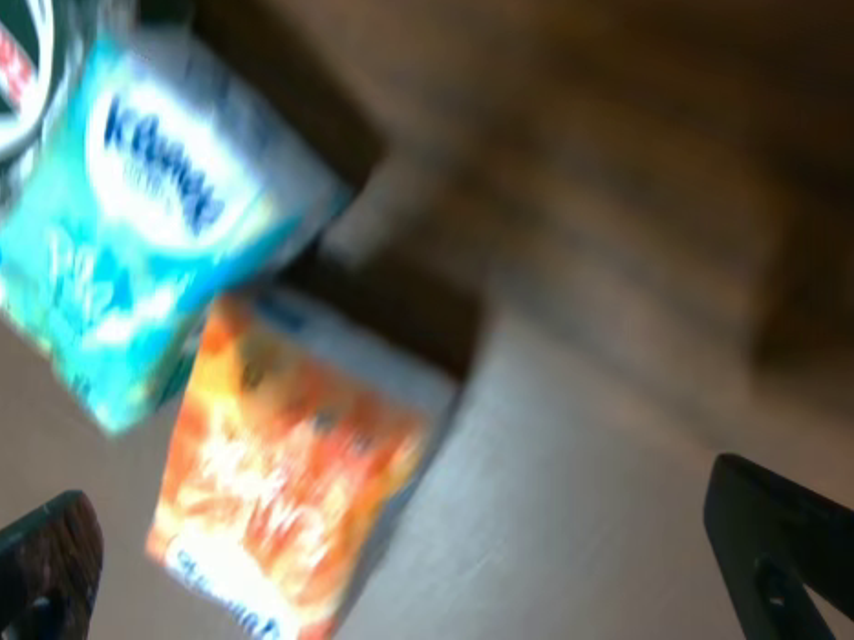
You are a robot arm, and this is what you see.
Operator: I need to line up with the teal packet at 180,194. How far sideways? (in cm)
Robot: With respect to the gripper tips, the lateral displacement of the teal packet at 180,194 is 3.8 cm to the left.
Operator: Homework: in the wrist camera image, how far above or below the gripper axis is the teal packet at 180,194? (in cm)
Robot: Aligning the fingers with the teal packet at 180,194, as seen in the wrist camera, takes a vertical move of 4.5 cm up.
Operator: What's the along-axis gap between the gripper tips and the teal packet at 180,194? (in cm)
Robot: The remaining forward travel before the fingers are even with the teal packet at 180,194 is 3.6 cm.
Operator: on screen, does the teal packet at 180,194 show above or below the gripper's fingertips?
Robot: The teal packet at 180,194 appears above the gripper's fingertips in the photo.
